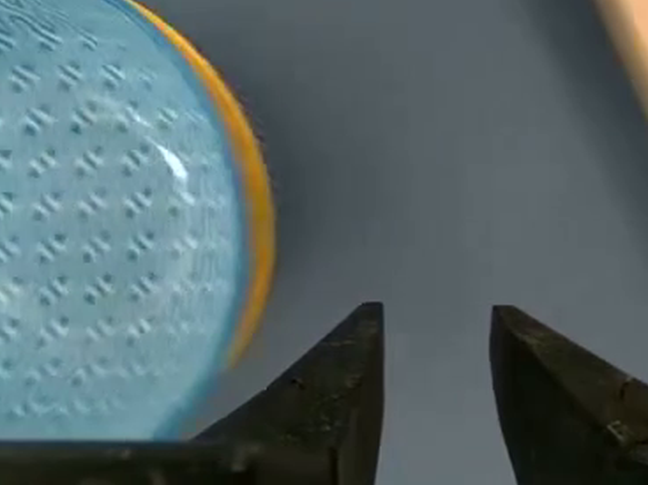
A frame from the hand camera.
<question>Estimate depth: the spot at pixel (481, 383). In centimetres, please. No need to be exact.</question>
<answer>19 cm</answer>
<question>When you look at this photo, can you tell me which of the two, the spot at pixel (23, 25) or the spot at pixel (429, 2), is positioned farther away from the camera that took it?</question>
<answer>the spot at pixel (429, 2)</answer>
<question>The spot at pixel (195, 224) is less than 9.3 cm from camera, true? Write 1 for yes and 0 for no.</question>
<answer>0</answer>
